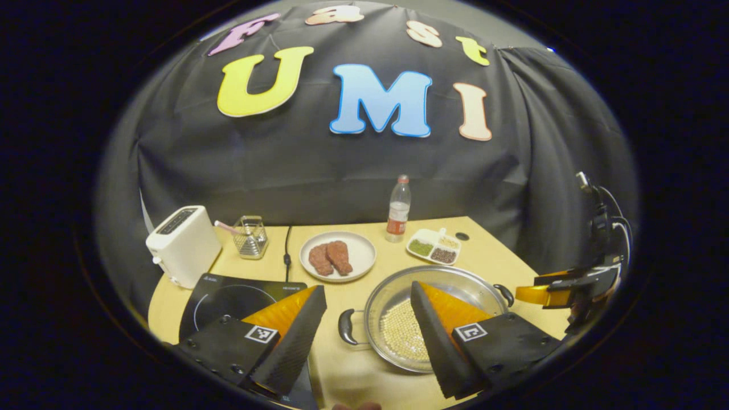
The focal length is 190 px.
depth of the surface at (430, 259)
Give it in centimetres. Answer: ~45.9 centimetres
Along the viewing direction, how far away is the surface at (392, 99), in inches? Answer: ~20.9 inches
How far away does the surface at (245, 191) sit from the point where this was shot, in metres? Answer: ~0.564 metres
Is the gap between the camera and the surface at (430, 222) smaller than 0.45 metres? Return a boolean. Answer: false
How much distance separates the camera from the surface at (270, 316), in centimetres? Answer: ~8.6 centimetres
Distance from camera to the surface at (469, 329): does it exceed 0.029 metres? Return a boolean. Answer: true
